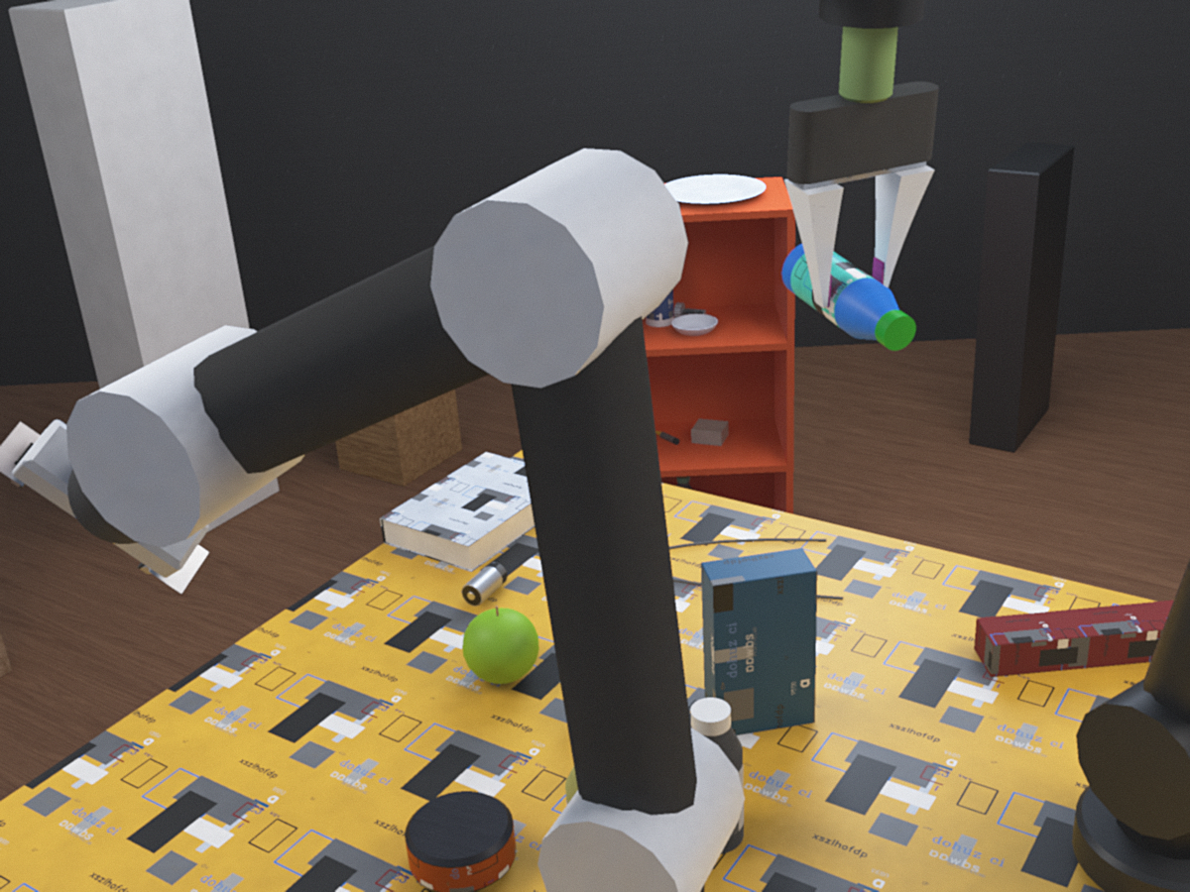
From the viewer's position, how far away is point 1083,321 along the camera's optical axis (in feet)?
14.117

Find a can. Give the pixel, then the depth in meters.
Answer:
(460, 841), 1.011 meters

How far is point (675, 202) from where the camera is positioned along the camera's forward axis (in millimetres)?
658

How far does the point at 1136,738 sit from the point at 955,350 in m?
3.470

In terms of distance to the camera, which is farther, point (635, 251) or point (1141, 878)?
point (1141, 878)

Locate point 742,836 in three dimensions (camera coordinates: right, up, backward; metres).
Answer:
(0.116, -0.309, -1.042)

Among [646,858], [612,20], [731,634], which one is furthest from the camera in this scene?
[612,20]

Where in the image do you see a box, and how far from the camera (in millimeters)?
(761, 638), 1121 millimeters

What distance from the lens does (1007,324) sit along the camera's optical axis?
344.1 cm

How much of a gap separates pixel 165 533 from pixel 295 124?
359.2cm

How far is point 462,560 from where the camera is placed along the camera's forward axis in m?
1.445

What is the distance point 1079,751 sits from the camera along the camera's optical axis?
965 millimetres

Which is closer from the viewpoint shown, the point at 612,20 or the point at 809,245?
the point at 809,245

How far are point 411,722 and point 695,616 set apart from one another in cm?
30.9

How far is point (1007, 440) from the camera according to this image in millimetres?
3571

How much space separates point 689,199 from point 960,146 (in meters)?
1.647

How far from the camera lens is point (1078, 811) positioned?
39.55 inches

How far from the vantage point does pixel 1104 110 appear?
4008mm

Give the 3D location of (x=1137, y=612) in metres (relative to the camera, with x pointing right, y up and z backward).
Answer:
(0.507, -0.155, -1.233)
